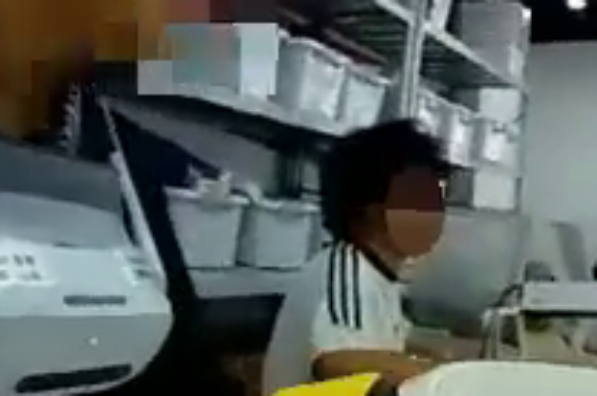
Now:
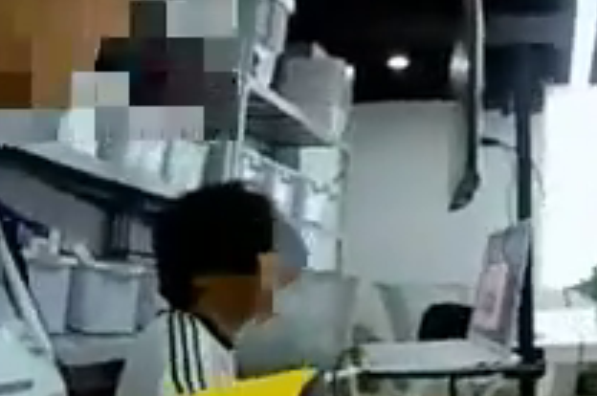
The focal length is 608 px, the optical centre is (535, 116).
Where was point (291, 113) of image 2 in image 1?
[467, 55]
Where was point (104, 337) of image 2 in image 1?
[271, 271]
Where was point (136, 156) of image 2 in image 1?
[310, 99]
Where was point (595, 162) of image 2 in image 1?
out of view
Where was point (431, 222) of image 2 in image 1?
out of view
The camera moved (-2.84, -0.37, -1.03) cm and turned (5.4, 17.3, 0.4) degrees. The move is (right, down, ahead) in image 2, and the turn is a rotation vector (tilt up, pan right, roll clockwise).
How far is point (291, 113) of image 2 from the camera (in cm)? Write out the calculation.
Match in image 1: (467, 55)
Lens distortion: too large to triangulate
Depth by eye ≈ 260.9 cm
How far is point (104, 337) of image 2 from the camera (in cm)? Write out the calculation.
Match in image 1: (271, 271)
Lens distortion: too large to triangulate
Depth by eye ≈ 128.9 cm
